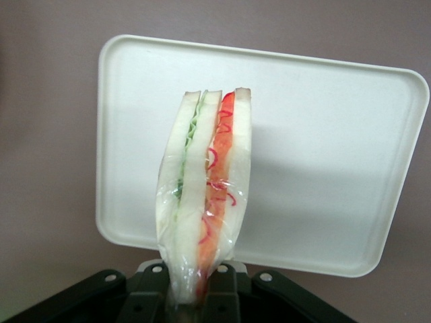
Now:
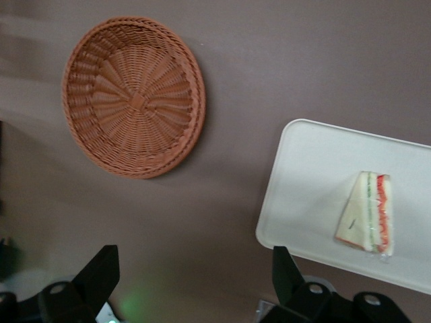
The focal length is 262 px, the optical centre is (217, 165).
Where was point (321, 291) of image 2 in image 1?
on the gripper
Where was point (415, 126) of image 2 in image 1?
[290, 34]
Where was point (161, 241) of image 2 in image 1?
out of view
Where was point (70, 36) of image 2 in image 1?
out of view
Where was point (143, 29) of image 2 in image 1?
out of view
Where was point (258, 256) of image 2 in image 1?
[113, 258]
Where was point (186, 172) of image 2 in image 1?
out of view
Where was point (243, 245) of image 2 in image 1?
[89, 246]
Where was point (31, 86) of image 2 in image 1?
out of view
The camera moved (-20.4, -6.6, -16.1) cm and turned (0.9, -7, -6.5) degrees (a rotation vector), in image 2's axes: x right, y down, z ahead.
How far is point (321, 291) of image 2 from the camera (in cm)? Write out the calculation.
Match in image 1: it moves with the camera, so can't triangulate
Depth by eye ≈ 10.0 cm
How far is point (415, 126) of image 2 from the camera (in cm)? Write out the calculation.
Match in image 1: (290, 34)
Lens distortion: small
Corrected for the turn = (290, 34) rotated by (-0.9, 7, 6.5) degrees = (340, 44)
Disparity in y = 44 - 126 = -82 px
Pixels from centre = 44 - 165 = -121 px
Depth = (focal length × move down - pixels from centre × move ahead) / disparity = (262 × (-6.6) - (-121) × (-16.1)) / (-82) = (-1729.2 - 1948.1) / (-82) = -3677.3 / (-82) = 44.8 cm
